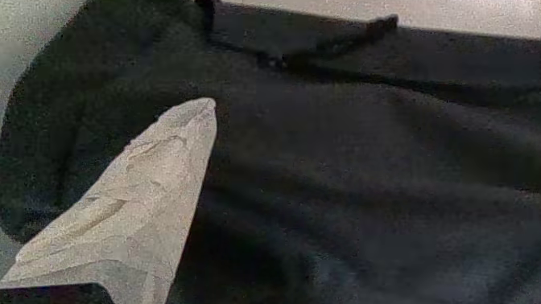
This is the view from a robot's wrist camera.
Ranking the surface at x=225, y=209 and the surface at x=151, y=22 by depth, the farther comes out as the surface at x=151, y=22.
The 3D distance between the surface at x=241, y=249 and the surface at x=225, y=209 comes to 0.7 inches.
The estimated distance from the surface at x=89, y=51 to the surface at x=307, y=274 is 5.5 inches.
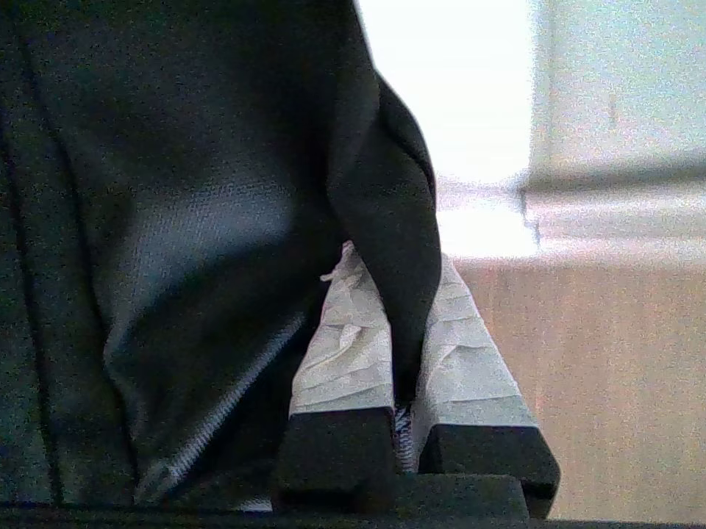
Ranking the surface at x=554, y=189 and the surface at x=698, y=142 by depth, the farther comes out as the surface at x=554, y=189.
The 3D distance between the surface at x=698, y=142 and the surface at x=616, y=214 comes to 4.0 inches.
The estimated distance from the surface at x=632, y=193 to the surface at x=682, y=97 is 4.1 inches.
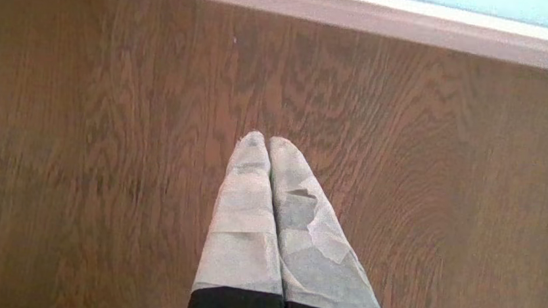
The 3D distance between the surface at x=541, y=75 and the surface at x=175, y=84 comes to 18.9 inches.
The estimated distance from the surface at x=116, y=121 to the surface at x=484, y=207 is 19.6 inches.
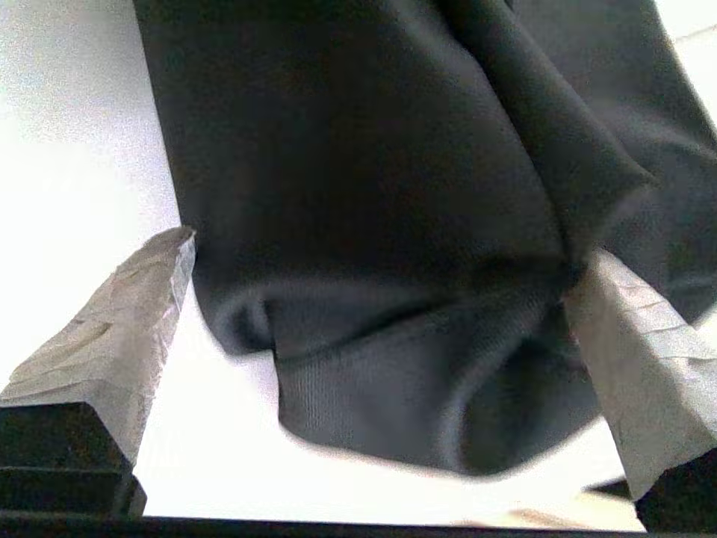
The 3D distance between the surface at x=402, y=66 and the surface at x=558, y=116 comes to 1.6 inches.
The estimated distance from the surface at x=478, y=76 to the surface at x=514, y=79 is 0.4 inches.
